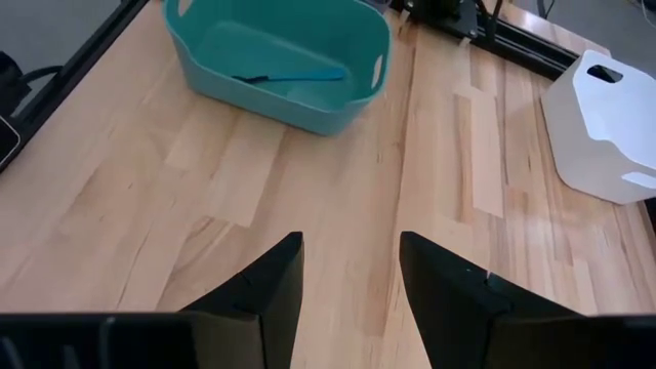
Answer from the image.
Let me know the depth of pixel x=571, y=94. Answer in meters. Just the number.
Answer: 0.460
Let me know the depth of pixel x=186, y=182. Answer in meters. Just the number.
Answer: 0.297
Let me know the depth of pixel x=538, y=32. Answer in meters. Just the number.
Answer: 0.621
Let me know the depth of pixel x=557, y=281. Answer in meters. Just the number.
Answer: 0.373
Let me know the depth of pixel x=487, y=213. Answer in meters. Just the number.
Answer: 0.386
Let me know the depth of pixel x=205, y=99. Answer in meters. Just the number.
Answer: 0.341
